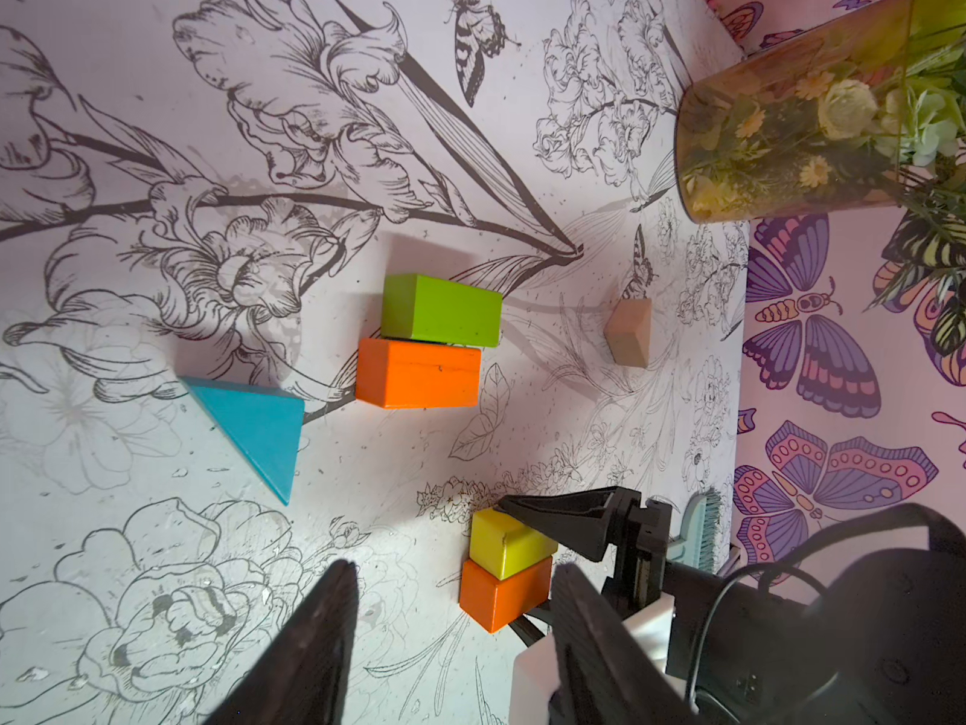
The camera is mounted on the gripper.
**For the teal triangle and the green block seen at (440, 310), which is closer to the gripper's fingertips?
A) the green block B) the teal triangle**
B

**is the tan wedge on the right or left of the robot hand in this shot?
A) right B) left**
A

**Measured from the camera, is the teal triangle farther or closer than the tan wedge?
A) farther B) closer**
B

